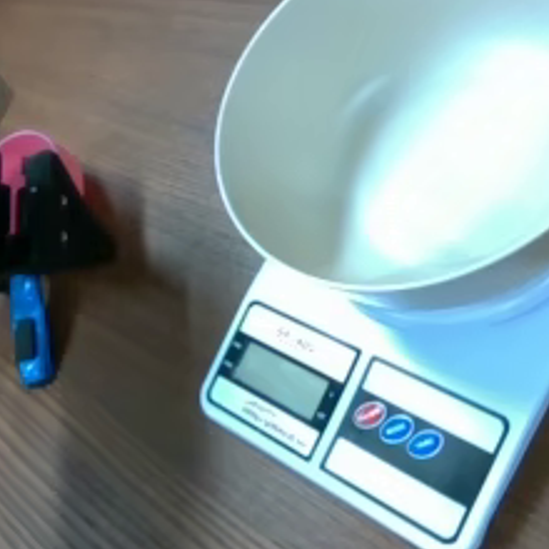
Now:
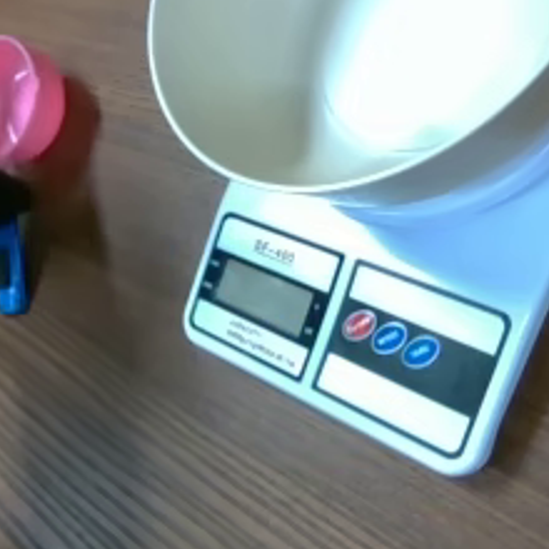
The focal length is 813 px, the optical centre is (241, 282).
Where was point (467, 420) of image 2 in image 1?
[463, 510]
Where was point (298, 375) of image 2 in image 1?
[307, 455]
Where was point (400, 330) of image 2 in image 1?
[407, 423]
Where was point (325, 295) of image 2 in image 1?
[340, 385]
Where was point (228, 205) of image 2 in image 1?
[254, 294]
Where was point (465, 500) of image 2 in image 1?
out of view
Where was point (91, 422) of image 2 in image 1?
[94, 482]
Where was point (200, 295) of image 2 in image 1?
[220, 372]
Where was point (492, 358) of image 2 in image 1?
[490, 456]
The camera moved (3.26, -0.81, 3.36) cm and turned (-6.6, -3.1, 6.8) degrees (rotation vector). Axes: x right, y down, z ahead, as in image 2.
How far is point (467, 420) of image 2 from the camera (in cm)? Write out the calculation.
Match in image 1: (463, 510)
Lens distortion: small
Without the rotation = (463, 510) rotated by (6.6, 3.1, -6.8) degrees = (525, 385)
Shift in x = 525 − 467 = 58 px
Pixels from centre = 525 − 241 = 284 px
Depth = (focal length × move right − pixels from centre × move ahead) / shift = (813 × 3.26 − 284 × 3.36) / 58 = (2650.38 − 954.24) / 58 = 1696.14 / 58 = 29.2 cm
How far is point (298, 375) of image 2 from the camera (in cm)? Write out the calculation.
Match in image 1: (307, 455)
Lens distortion: small
Without the rotation = (307, 455) rotated by (6.6, 3.1, -6.8) degrees = (364, 349)
Shift in x = 364 − 298 = 66 px
Pixels from centre = 364 − 241 = 123 px
Depth = (focal length × move right − pixels from centre × move ahead) / shift = (813 × 3.26 − 123 × 3.36) / 66 = (2650.38 − 413.28) / 66 = 2237.1 / 66 = 33.9 cm
